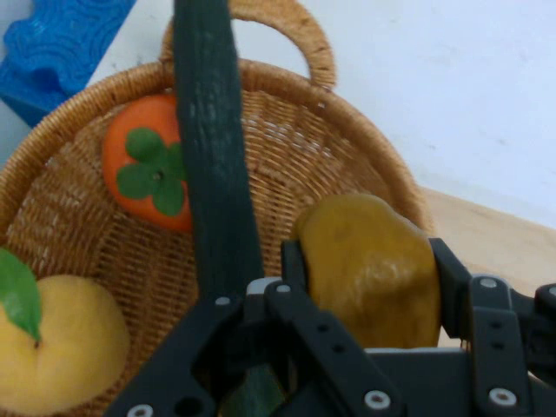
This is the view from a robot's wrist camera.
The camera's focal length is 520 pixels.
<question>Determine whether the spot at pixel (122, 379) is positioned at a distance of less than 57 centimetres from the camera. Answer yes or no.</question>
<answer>yes</answer>
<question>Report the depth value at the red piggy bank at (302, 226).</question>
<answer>There isn't a red piggy bank in this view.</answer>
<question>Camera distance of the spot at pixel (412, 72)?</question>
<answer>40.6 centimetres</answer>
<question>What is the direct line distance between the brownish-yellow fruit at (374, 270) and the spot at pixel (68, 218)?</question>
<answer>24.5 centimetres</answer>
